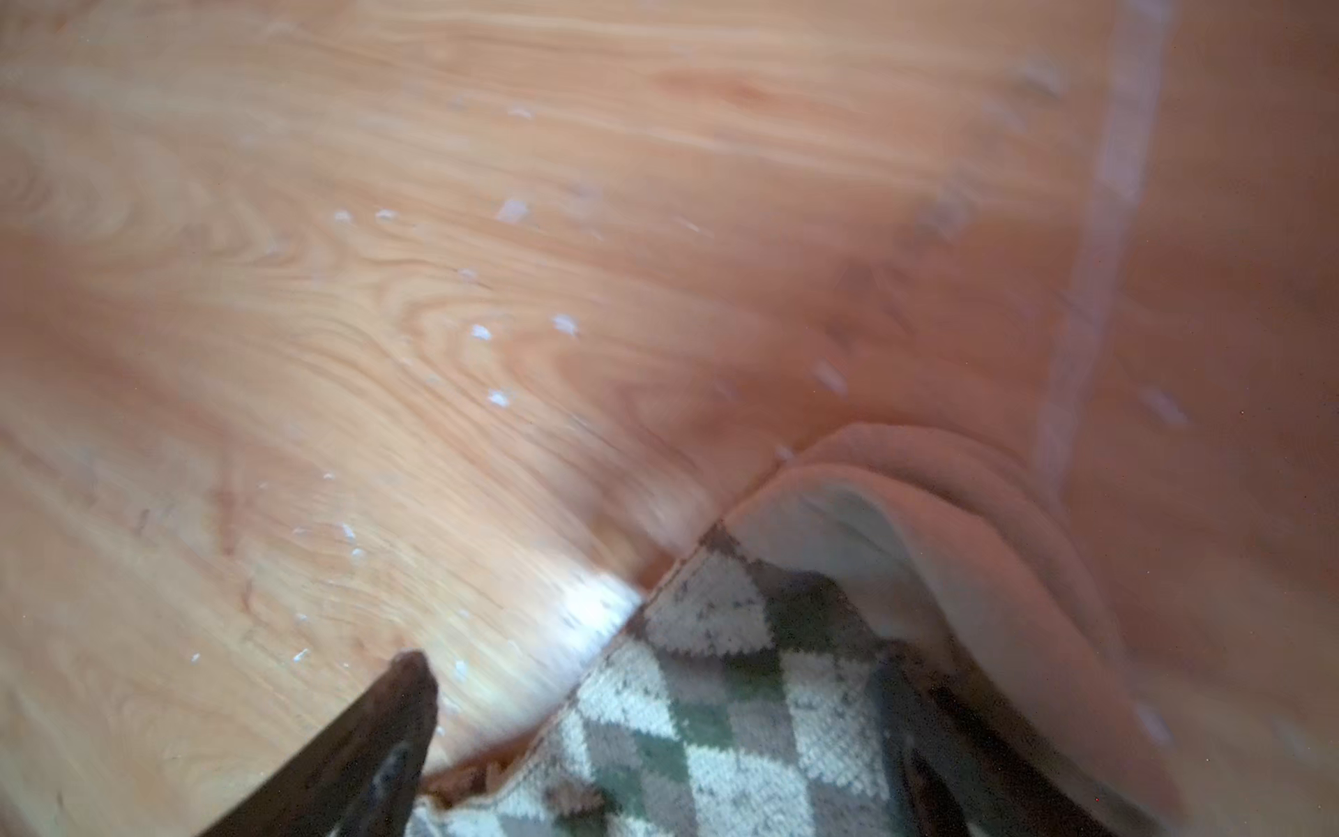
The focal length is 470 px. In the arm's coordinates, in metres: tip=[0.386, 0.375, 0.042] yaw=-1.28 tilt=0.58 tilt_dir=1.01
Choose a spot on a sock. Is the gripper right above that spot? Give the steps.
Sock: at (724, 761)
Where the gripper would land: (674, 638)
Offset right in the picture ~ 0.011 m
Offset up in the picture ~ -0.025 m
Picture right, in the arm's axes = (cos(yaw), sin(yaw)) = (cos(-1.28), sin(-1.28)) = (0.287, -0.958)
Picture up, in the arm's axes = (-sin(yaw), cos(yaw)) = (0.958, 0.287)
Move = offset right * picture right + offset up * picture up = 0.011 * (0.287, -0.958) + (-0.025) * (0.958, 0.287) = (-0.021, -0.018) m
Target = tip + move = (0.386, 0.375) + (-0.021, -0.018) = (0.365, 0.357) m
Length of the move = sqrt((-0.021)**2 + (-0.018)**2) = 0.028 m
Lined up (within 0.02 m)? 0.028 >= 0.02, so no
